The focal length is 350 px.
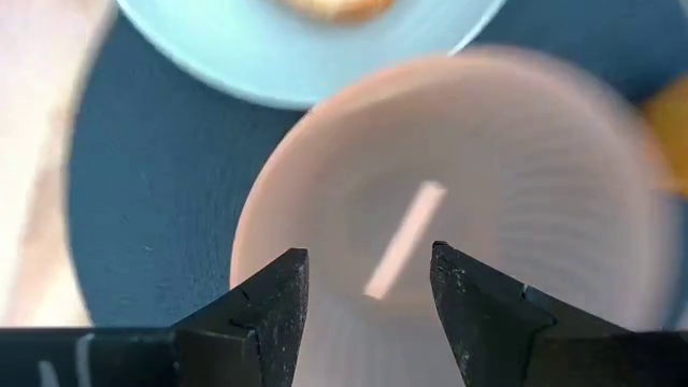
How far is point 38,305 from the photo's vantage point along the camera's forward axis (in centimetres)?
19.4

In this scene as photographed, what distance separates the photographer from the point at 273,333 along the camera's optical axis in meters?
0.067

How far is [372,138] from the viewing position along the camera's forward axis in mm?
165

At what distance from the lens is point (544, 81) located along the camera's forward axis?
0.127 m

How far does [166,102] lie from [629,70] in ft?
0.820

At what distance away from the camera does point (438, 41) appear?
16.1 centimetres

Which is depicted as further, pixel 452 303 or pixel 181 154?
pixel 181 154

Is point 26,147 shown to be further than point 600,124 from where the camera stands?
Yes

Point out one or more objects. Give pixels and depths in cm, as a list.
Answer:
- white stick (403, 239): 19.9 cm

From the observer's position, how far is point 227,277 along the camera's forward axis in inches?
7.75

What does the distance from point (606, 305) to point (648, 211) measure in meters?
0.046

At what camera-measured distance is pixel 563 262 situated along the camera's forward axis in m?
0.167

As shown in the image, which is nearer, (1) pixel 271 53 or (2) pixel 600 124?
(2) pixel 600 124

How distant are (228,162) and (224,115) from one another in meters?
0.024

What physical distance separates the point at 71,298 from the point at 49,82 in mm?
117

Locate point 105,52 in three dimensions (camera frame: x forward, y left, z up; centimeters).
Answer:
(16.9, 11.4, 7.0)

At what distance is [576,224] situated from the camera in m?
0.163

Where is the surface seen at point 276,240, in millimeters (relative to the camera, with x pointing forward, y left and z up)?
(152, 27, -20)
